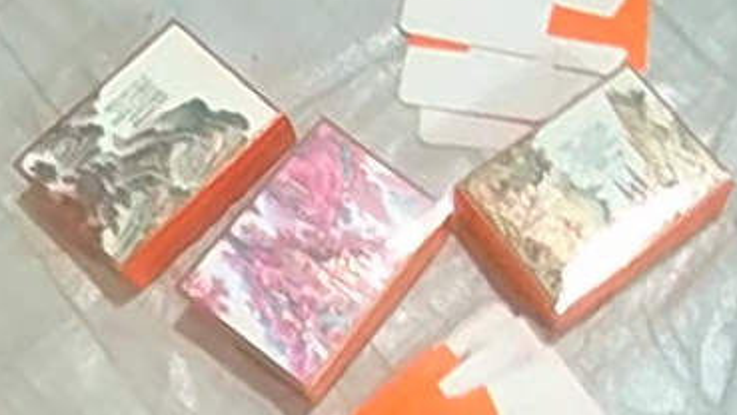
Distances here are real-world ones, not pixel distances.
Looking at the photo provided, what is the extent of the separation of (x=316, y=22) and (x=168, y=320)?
21.7cm

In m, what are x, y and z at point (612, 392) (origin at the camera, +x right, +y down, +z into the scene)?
(0.142, 0.108, 0.676)

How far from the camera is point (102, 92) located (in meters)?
0.718

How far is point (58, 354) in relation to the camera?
70.8cm

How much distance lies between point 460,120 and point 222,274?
183 mm

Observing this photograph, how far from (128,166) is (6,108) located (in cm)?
13.2

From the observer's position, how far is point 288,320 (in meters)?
0.659

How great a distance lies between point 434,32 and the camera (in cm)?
76.0

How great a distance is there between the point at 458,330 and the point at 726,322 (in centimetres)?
15.9

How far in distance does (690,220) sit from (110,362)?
0.354m

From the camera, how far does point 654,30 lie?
74.8 centimetres

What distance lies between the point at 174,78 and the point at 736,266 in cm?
35.9

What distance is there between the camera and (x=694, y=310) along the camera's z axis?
68.3cm

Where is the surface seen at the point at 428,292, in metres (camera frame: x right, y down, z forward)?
(0.037, 0.052, 0.712)

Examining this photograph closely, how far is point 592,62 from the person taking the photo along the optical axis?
741 millimetres

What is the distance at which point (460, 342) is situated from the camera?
68.8 cm

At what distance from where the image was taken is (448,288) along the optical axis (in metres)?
0.709

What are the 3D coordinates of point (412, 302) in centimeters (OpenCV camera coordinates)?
(2.7, 5.7, 71.2)
